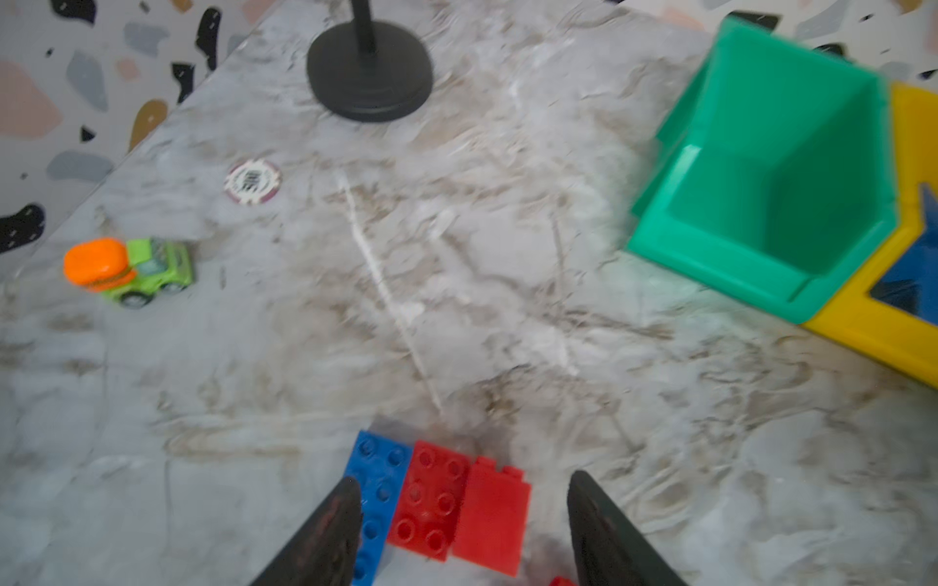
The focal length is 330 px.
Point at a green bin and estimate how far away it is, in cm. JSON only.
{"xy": [763, 208], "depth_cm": 27.8}
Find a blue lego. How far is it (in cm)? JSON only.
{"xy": [379, 460], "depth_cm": 17.7}
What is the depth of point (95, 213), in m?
0.238
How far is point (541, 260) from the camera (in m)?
0.250
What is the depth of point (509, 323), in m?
0.230
